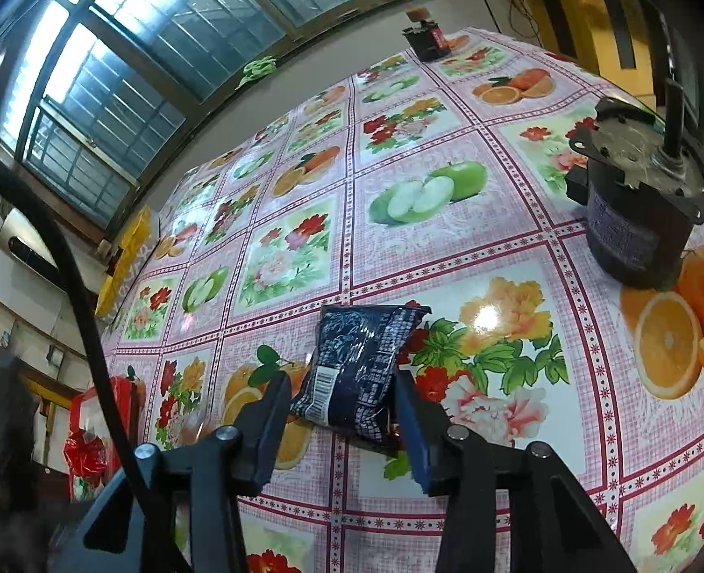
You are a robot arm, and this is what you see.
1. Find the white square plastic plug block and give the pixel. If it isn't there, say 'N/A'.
N/A
2. How far away from the viewer does the dark blue snack packet sit, in m? Reply in plain English. If it isn't there, say 'N/A'.
The camera is 0.124 metres from the dark blue snack packet.
3. Range to pixel (461,113), in m? Reply in plain English.
It's about 0.219 metres away.
